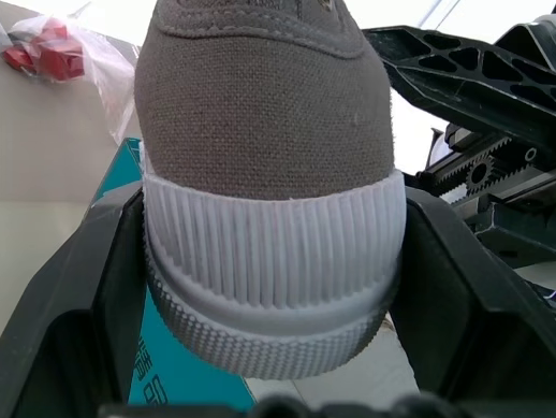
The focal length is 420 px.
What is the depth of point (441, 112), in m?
0.118
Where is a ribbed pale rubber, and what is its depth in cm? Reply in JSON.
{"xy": [276, 289], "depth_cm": 6.6}
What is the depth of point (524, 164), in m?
0.132
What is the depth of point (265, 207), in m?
0.064
